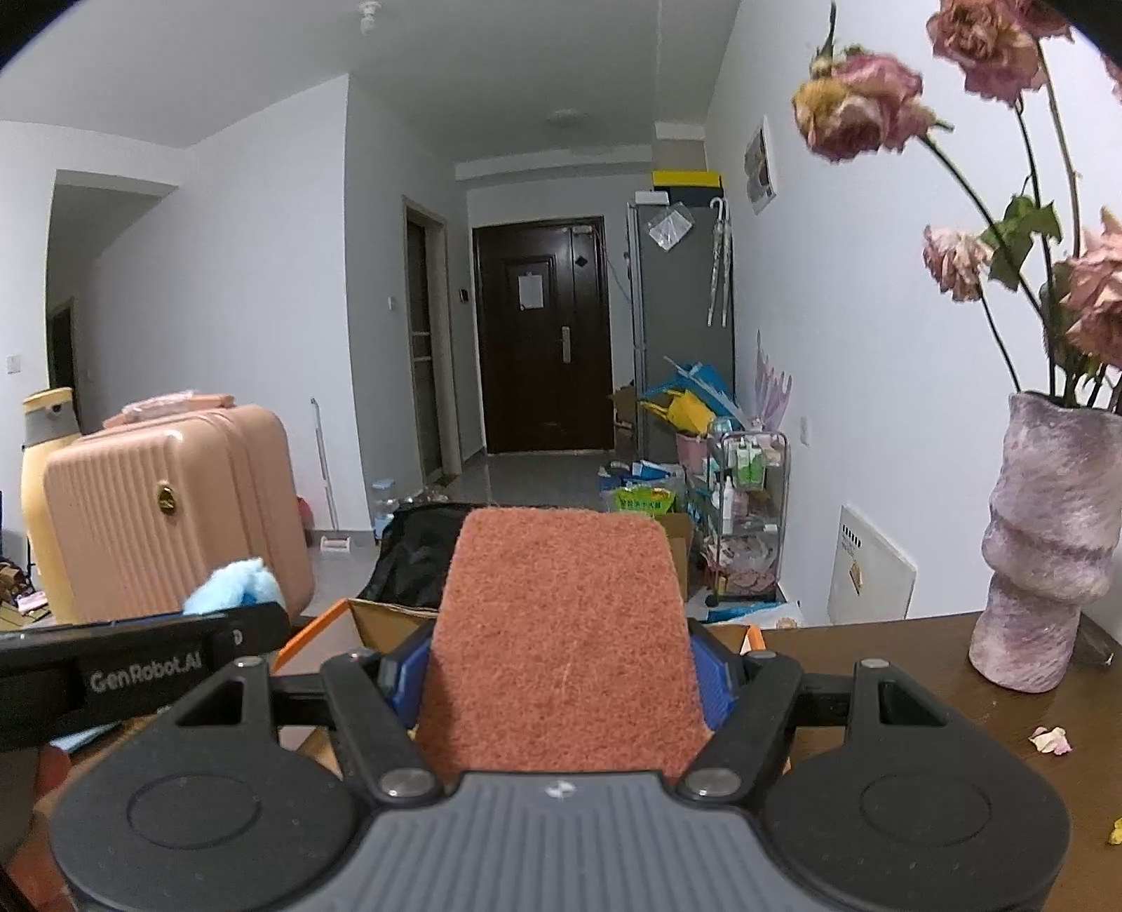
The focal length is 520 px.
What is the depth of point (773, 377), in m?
1.92
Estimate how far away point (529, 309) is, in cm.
438.7
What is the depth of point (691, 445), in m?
2.46
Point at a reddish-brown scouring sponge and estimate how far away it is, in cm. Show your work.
Pixel: (562, 663)
Opposite edges: (432, 644), (687, 644)
Apparent span = 687 − 432 = 255 px
Actual span ≈ 6.2 cm
Distance = focal length × actual span / apparent span = 520 × 6.2 / 255 = 12.6 cm
